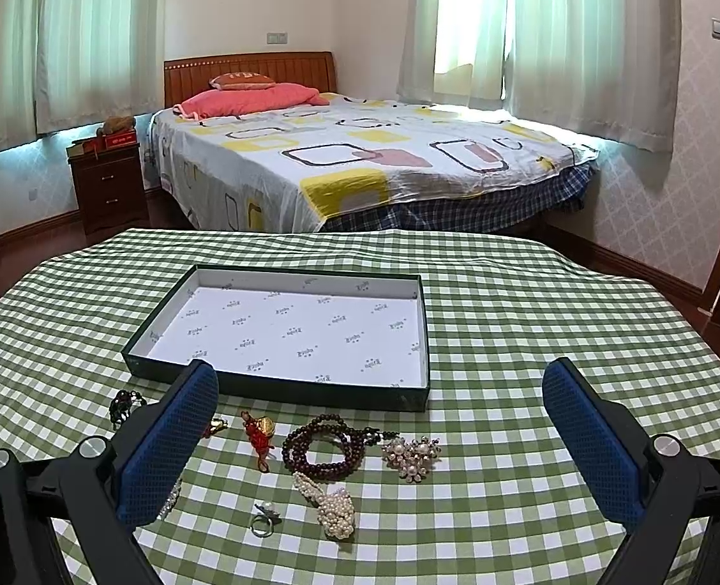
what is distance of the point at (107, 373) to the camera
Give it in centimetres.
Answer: About 39.2 cm.
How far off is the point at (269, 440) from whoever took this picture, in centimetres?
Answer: Its depth is about 33.9 cm.
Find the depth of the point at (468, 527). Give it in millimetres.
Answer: Roughly 260 mm.
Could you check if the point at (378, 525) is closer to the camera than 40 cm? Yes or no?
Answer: Yes
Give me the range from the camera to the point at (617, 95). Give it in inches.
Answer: 49.7 in, roughly.
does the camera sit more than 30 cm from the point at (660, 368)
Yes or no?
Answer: Yes
